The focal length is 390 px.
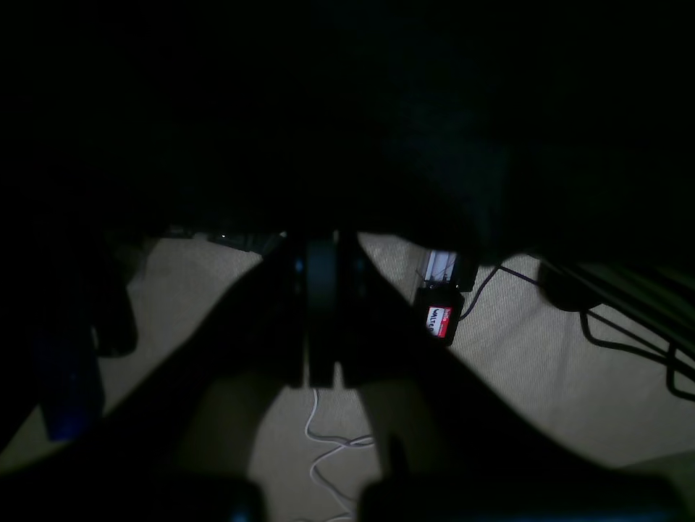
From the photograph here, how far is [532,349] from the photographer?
1.063 metres

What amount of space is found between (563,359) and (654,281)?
2.669 feet

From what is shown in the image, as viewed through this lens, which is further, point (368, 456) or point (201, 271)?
point (368, 456)

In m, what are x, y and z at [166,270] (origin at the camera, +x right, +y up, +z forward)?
(-0.399, -0.020, 0.840)

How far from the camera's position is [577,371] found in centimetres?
110.8

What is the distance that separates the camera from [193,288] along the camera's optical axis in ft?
2.829

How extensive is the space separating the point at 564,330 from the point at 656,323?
76.0 centimetres

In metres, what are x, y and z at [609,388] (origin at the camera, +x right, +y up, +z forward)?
(0.725, -0.354, 1.142)

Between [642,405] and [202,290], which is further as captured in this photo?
[642,405]

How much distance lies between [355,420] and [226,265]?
2.039 ft

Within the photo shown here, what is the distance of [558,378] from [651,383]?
0.924 ft

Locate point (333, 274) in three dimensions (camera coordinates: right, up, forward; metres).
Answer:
(-0.004, -0.003, 0.094)

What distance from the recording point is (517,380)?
110.0 centimetres

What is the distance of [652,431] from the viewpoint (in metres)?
1.227

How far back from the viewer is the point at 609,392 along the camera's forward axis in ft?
3.763

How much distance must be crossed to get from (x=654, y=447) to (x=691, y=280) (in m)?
1.246

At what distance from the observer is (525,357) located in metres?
1.071

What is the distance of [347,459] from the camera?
1.214 meters

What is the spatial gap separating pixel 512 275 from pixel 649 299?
0.621m

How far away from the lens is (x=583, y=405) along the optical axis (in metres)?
1.156
